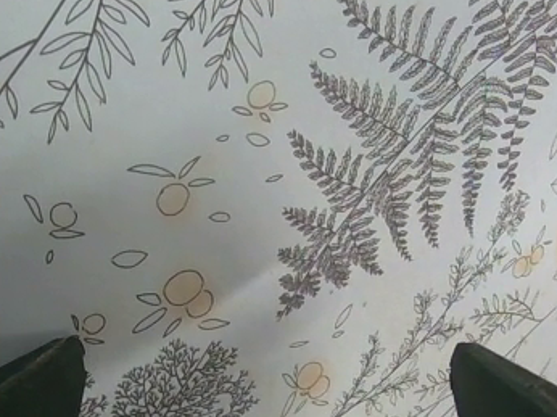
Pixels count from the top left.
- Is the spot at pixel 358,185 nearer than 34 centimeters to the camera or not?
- Yep.
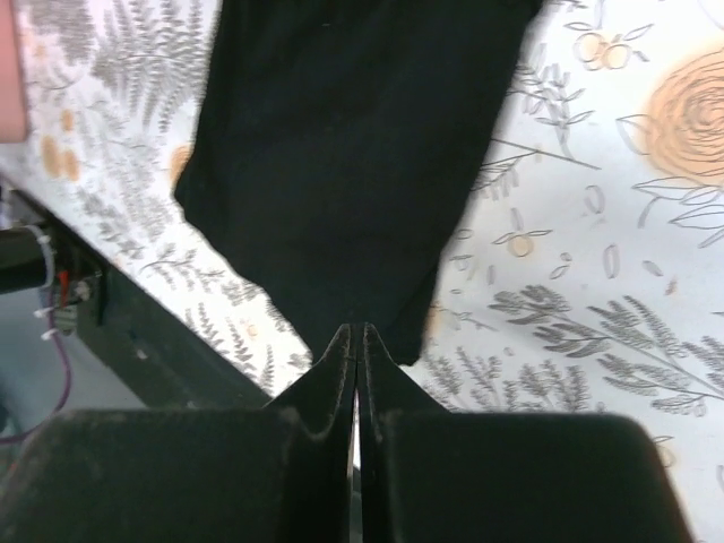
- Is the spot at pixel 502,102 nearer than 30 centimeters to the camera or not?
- Yep.
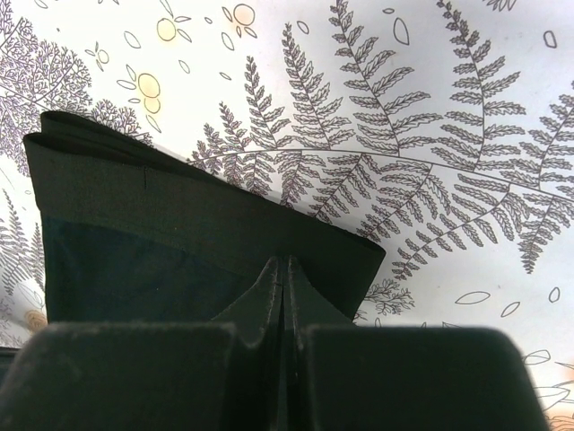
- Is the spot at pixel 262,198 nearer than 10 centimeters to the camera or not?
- Nope.
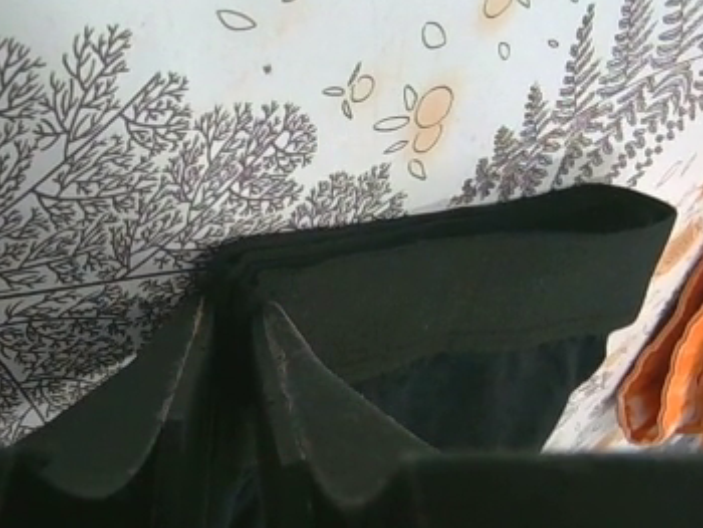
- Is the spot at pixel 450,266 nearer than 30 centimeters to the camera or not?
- Yep.
